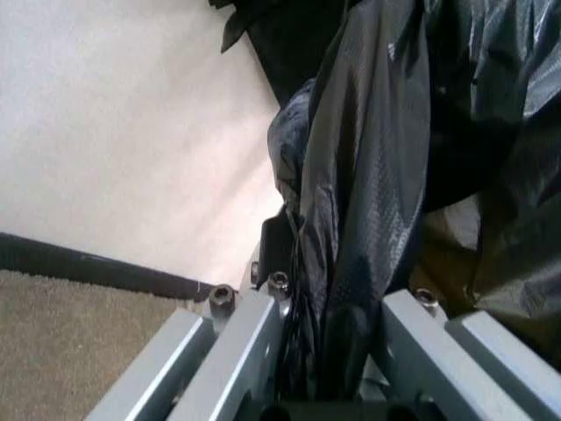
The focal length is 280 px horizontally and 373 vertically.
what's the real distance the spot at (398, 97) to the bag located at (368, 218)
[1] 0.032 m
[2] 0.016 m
1
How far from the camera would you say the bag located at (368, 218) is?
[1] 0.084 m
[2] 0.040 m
1
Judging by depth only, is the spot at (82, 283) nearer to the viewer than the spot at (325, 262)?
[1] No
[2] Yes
1
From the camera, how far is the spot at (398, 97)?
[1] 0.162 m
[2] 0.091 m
2
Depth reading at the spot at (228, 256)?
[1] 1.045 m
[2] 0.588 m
2
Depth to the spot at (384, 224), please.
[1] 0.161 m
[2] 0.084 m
2
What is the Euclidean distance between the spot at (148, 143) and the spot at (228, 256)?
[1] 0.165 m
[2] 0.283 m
2
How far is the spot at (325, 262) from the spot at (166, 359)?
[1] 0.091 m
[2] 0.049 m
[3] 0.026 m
2
